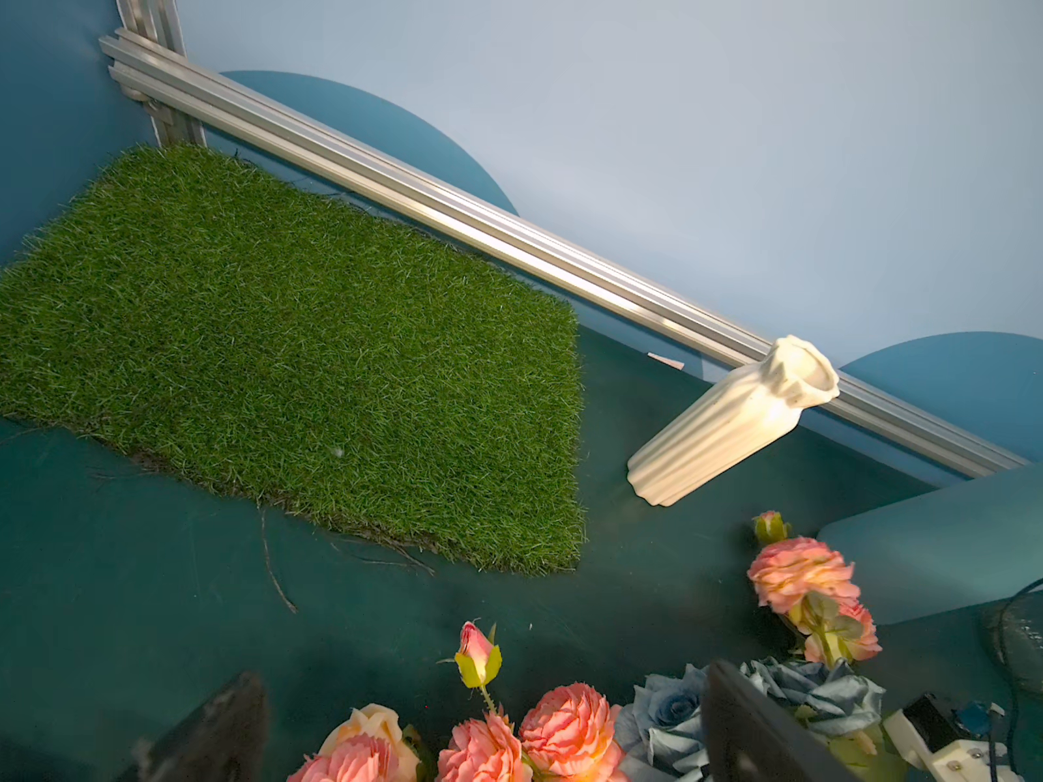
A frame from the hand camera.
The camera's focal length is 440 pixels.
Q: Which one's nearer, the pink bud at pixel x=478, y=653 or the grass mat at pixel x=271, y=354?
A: the pink bud
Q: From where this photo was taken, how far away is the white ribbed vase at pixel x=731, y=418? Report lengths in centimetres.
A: 31.5 cm
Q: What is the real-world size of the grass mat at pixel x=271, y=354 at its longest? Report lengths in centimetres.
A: 47.8 cm
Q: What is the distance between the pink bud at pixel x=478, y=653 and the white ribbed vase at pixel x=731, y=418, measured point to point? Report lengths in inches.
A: 9.1 in
